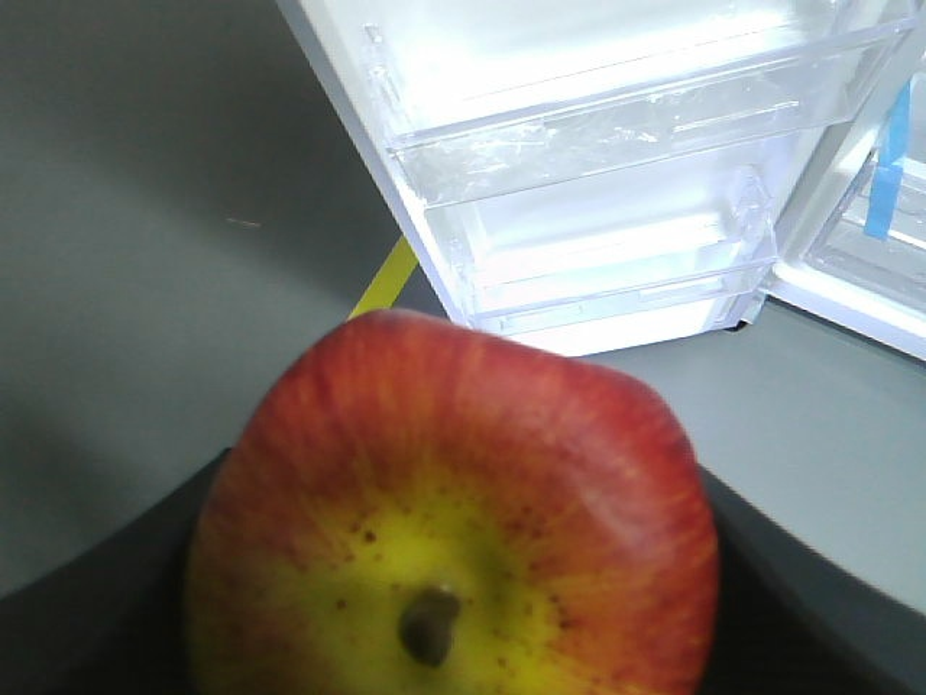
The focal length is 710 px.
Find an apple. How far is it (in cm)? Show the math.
Location: (452, 510)
Opposite edges: (206, 502), (705, 502)
Size in the image = 705 − 206 = 499 px
Physical size ≈ 6.4 cm
Distance from the camera = focal length × physical size / size in the image = 710 × 6.4 / 499 = 9.1 cm
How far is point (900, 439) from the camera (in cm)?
100.8
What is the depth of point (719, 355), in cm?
109.5
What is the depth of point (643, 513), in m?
0.086
